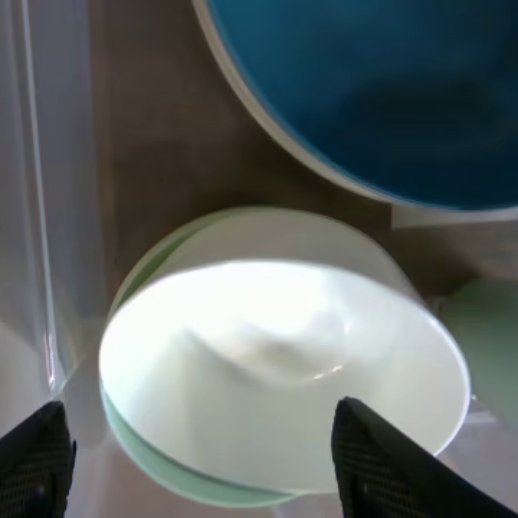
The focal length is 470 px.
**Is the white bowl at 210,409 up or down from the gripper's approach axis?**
Down.

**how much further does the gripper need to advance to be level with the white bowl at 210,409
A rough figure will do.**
8 cm.

